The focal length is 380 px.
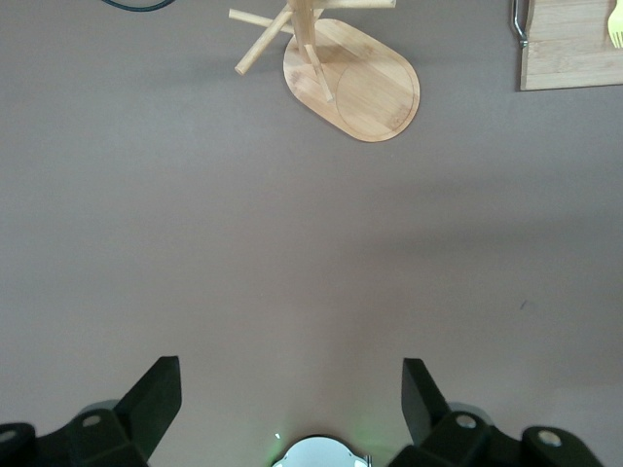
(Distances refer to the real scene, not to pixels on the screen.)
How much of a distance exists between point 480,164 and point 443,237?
0.431 feet

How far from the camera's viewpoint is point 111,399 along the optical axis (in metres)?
0.716

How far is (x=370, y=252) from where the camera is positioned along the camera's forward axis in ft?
2.107

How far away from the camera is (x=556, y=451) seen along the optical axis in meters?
0.090

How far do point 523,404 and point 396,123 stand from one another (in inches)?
22.66

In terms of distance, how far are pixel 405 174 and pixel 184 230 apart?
0.379 m

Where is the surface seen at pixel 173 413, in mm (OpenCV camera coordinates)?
(-54, 67, 143)

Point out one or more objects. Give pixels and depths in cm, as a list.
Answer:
- rack (349, 78): 56.9 cm

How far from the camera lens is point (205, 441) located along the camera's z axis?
0.737 m

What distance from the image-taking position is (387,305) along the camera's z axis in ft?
2.179

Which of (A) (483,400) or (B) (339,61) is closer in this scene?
(B) (339,61)

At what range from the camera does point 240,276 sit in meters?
0.655

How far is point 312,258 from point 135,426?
0.533 meters

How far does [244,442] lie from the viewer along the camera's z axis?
736mm

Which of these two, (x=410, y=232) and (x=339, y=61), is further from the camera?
(x=410, y=232)

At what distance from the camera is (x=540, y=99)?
58.2cm

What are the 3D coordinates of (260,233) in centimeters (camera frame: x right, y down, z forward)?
(-9.1, -0.8, 63.6)
